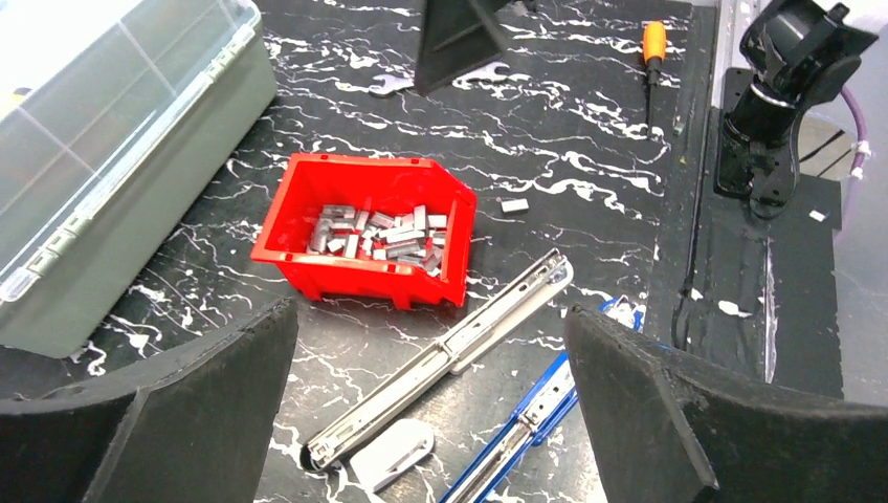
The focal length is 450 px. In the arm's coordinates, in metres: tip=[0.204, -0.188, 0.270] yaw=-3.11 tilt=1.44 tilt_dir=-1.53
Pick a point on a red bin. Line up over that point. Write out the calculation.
Red bin: pixel (386, 186)
Spot straight below the gripper: (456, 445)
Error right in the image ≈ -0.062 m
Error up in the image ≈ 0.233 m
Image right, in the arm's axes = (cos(yaw), sin(yaw)) = (cos(-3.11), sin(-3.11)) = (-1.000, -0.032)
Image up, in the arm's axes = (-sin(yaw), cos(yaw)) = (0.032, -1.000)
Move = error right · image right + error up · image up = -0.062 · (-1.000, -0.032) + 0.233 · (0.032, -1.000) = (0.069, -0.231) m
Goal = tip + move = (0.204, -0.188) + (0.069, -0.231) = (0.273, -0.419) m
Length of the move = √(0.069² + (-0.231)²) = 0.241 m
Already lined up (within 0.02 m)? 0.241 ≥ 0.02, so no
